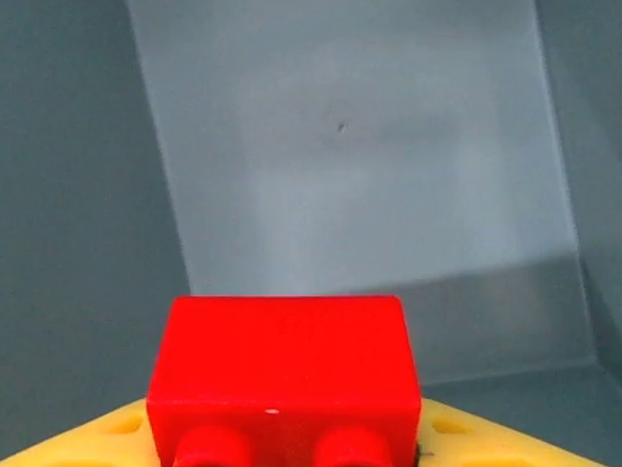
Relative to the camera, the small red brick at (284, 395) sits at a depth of 64 mm.
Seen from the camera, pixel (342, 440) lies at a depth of 64 mm.
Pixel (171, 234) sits 193 mm from the camera.
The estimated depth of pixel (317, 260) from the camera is 196 mm.
